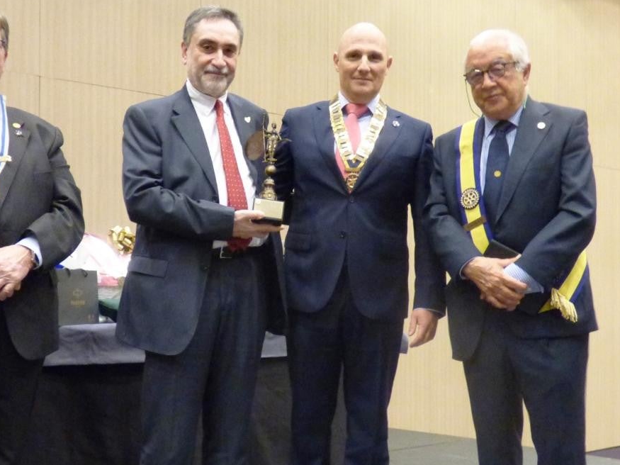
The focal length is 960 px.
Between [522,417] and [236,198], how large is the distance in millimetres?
1039

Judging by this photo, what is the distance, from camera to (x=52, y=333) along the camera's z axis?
8.54 ft

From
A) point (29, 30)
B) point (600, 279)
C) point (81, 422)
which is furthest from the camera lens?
point (600, 279)

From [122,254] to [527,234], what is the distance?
180cm

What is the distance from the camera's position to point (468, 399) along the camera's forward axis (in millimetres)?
7414

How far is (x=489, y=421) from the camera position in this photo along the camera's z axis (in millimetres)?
2740

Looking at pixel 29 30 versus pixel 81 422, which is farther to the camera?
pixel 29 30

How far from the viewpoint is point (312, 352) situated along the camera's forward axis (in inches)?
110

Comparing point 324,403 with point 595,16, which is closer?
point 324,403

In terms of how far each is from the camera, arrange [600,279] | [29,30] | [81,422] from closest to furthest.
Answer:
[81,422]
[29,30]
[600,279]

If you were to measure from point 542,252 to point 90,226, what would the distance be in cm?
298

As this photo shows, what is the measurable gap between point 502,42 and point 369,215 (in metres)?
0.63

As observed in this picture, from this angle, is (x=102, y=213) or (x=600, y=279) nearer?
(x=102, y=213)

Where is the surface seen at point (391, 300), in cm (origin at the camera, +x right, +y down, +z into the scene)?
(24, 20, 283)

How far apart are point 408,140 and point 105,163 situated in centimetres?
255

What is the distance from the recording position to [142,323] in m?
2.63

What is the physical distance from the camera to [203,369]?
263cm

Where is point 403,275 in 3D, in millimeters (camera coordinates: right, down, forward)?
(281, 129, 2906)

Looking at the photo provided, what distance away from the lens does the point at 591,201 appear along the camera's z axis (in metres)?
2.71

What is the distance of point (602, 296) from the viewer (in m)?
8.30

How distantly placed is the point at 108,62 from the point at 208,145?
2.54 m

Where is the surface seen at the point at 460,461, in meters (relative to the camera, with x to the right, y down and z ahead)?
(0.73, 1.12, 4.74)

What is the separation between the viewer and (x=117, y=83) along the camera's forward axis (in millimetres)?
5136
